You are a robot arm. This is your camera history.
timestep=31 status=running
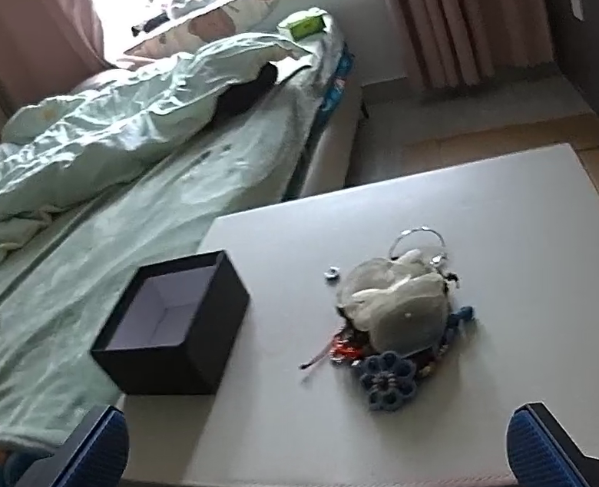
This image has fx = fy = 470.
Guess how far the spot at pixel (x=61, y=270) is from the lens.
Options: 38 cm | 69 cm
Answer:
69 cm
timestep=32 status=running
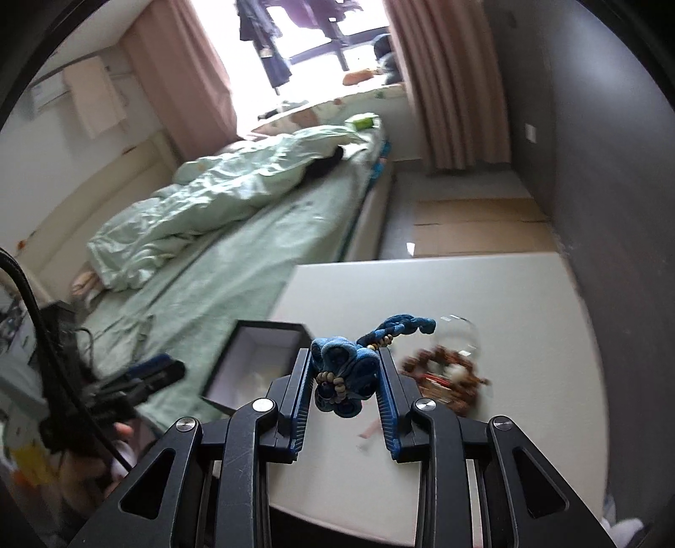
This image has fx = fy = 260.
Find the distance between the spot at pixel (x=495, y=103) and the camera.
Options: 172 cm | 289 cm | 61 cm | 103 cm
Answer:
103 cm
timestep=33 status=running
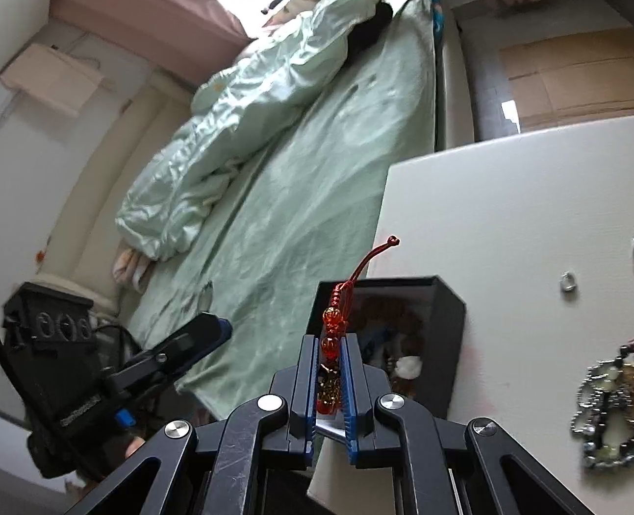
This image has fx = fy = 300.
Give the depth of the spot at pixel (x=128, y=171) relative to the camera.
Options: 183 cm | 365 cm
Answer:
183 cm
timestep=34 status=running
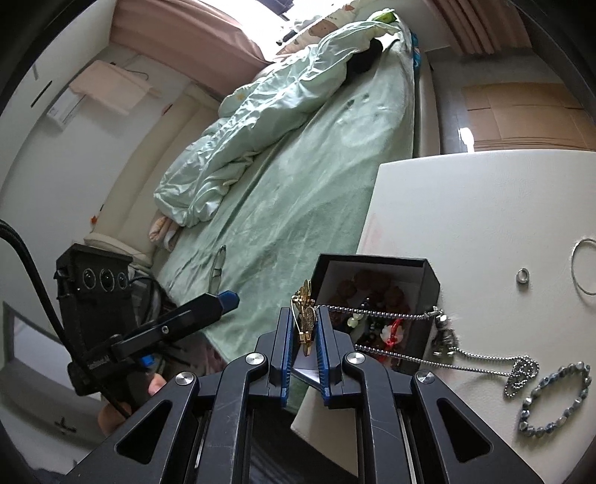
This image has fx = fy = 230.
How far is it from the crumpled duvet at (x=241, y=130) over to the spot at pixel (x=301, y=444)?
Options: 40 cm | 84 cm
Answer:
84 cm
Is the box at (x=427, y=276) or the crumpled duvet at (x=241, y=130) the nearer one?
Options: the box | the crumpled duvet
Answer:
the box
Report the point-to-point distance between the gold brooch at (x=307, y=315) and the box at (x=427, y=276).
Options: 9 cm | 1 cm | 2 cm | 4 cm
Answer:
9 cm
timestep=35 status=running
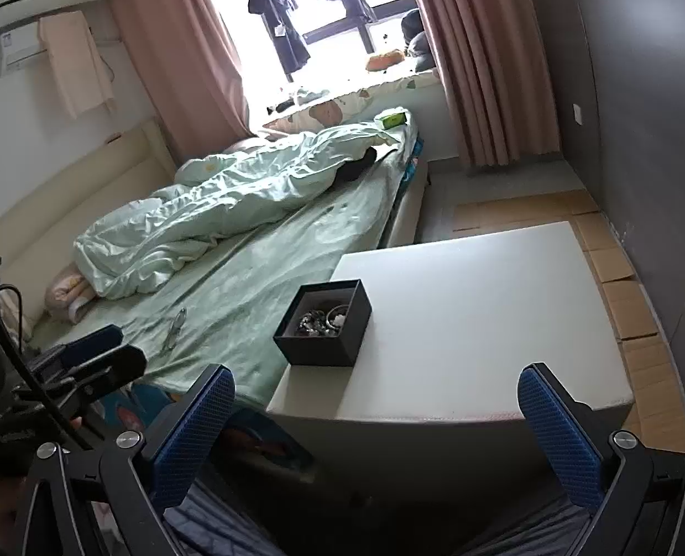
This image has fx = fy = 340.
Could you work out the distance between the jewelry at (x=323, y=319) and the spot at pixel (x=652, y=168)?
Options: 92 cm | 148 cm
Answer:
92 cm
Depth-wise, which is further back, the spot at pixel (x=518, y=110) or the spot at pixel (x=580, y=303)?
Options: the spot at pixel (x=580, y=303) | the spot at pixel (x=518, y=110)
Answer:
the spot at pixel (x=518, y=110)
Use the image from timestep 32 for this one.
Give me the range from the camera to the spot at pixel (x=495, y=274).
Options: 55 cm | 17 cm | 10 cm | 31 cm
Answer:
31 cm
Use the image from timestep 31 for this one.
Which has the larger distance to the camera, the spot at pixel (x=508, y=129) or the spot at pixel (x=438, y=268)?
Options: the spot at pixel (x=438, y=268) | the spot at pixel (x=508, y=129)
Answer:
the spot at pixel (x=508, y=129)
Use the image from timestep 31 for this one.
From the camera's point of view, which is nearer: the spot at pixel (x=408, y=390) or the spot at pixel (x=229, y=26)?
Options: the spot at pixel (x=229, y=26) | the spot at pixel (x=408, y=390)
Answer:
the spot at pixel (x=408, y=390)
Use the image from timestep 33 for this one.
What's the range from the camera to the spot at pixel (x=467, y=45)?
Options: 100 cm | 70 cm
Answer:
100 cm
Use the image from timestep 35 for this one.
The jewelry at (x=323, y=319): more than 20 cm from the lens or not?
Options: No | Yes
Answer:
Yes
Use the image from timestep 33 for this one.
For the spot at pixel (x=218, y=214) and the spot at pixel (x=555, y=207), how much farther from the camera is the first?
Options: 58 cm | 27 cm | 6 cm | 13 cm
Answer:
58 cm
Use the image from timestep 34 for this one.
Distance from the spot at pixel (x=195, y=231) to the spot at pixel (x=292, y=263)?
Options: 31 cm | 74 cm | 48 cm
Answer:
74 cm
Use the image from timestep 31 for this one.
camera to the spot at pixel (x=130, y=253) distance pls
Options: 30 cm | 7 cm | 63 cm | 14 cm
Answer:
63 cm
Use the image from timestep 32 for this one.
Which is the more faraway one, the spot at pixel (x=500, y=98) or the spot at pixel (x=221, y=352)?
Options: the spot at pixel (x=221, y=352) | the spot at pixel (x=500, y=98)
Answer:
the spot at pixel (x=500, y=98)
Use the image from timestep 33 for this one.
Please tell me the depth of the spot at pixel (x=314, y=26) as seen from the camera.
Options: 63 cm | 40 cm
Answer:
63 cm
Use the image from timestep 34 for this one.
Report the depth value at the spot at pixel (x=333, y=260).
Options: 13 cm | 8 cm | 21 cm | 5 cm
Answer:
21 cm
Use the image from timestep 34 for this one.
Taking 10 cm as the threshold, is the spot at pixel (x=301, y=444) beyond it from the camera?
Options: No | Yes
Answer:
Yes
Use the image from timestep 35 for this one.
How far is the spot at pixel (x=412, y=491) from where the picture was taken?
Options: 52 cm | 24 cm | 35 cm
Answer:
52 cm
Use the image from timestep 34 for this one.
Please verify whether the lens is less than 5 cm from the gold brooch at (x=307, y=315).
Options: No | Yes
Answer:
No
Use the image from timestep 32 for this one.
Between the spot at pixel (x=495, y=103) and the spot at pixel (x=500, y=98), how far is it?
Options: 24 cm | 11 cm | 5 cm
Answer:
5 cm
